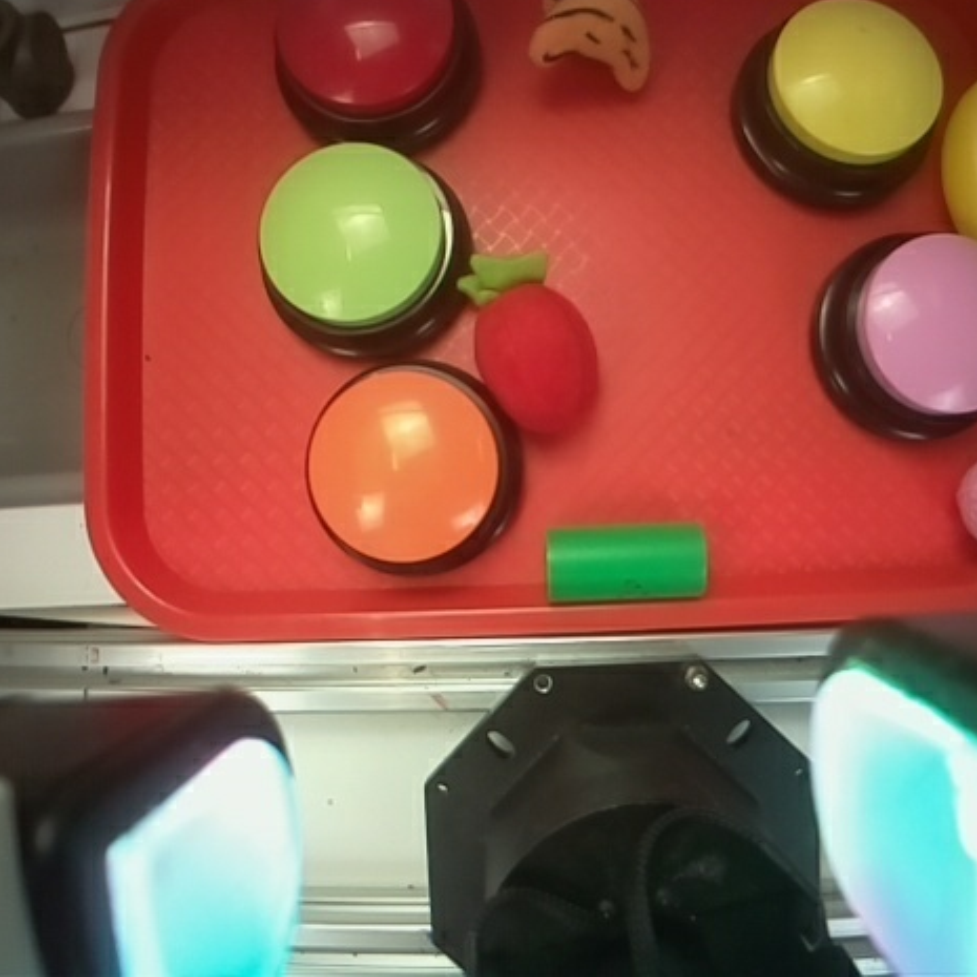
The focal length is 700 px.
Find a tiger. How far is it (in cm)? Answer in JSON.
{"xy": [593, 28], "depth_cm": 26.2}
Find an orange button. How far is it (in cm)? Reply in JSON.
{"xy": [406, 465], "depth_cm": 26.3}
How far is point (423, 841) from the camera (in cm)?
28.2
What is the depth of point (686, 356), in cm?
29.6
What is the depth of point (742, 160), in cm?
30.1
